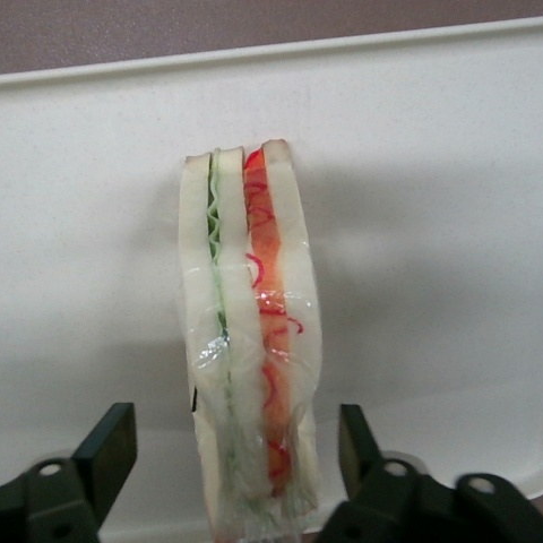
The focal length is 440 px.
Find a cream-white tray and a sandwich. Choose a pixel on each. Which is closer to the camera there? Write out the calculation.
Cream-white tray: pixel (451, 204), depth ≈ 21.3 cm
Sandwich: pixel (247, 339), depth ≈ 13.8 cm
Compare the depths: 13.8 < 21.3
Answer: sandwich
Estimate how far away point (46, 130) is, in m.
0.188
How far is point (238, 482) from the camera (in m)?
0.141
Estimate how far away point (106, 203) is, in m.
0.201
